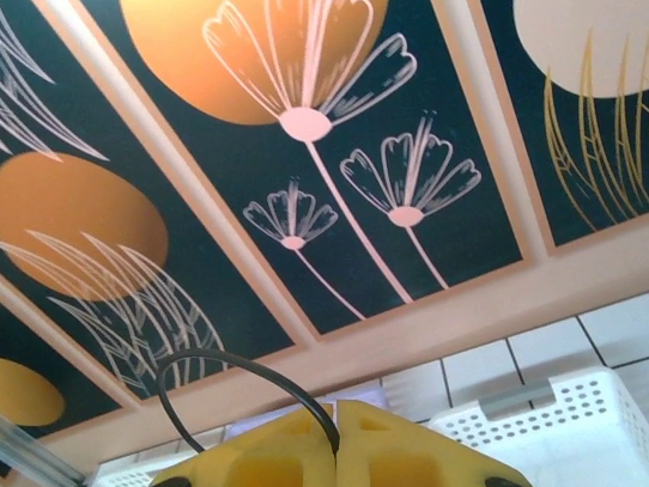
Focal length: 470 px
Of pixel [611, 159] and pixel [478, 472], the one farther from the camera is pixel [611, 159].
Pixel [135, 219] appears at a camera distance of 608 mm.
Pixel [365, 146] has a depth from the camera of 548 mm.
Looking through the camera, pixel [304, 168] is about 564 mm away.
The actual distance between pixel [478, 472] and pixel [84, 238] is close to 656 mm.
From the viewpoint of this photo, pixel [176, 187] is 581 mm away.
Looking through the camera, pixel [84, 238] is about 624 mm away.
